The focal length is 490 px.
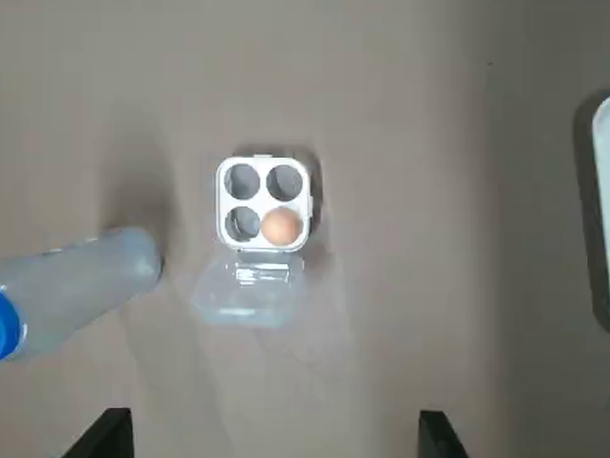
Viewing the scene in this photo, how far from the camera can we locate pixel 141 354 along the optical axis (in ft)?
2.03

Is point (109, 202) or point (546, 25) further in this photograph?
point (109, 202)

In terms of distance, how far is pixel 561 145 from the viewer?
508 millimetres

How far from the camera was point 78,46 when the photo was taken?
0.57 metres

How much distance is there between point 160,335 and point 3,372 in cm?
24.7

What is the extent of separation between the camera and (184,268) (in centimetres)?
59.3

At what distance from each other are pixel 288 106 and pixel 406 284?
0.788 ft

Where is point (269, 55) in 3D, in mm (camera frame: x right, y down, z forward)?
(-39, -189, 543)

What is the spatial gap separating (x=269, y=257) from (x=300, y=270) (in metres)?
0.05

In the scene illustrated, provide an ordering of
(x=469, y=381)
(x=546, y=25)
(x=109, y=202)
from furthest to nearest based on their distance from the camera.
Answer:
1. (x=109, y=202)
2. (x=469, y=381)
3. (x=546, y=25)

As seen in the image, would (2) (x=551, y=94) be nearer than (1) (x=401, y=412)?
Yes

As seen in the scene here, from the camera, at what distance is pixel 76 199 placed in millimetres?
602

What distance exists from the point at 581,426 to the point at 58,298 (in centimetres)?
57.3

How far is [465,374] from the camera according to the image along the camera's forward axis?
556 mm

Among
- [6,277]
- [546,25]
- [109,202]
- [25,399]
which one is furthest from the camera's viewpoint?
[25,399]

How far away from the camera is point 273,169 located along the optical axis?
52.4cm

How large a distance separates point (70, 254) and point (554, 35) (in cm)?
52.2

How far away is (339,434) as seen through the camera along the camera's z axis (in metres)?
0.59

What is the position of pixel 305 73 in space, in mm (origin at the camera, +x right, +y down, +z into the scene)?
(1, -169, 539)

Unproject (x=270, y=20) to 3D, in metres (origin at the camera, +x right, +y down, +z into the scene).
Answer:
(-0.037, -0.225, 0.538)

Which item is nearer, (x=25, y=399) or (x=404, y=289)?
(x=404, y=289)

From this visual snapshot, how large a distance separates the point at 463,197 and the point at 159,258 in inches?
14.18

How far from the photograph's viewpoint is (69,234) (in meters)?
0.61
